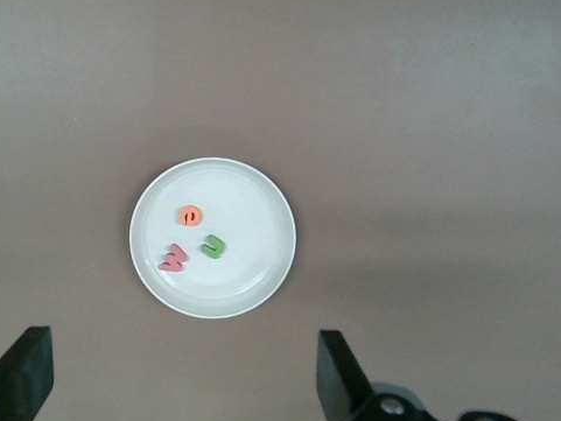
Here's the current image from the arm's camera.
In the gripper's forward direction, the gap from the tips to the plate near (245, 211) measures 15.2 in.
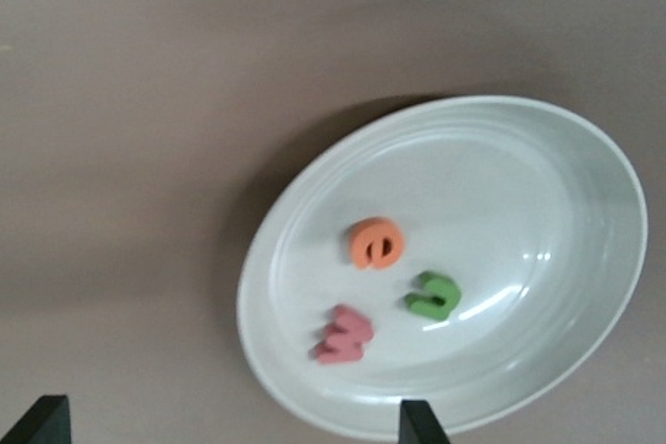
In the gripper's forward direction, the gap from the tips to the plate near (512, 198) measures 4.3 in.
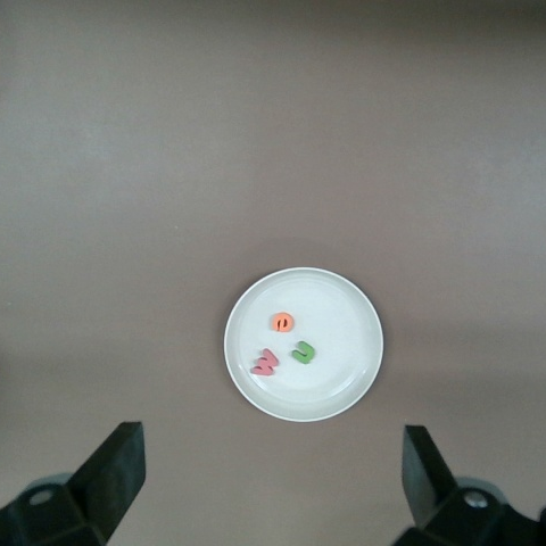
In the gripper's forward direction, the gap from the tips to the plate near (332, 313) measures 15.6 in.
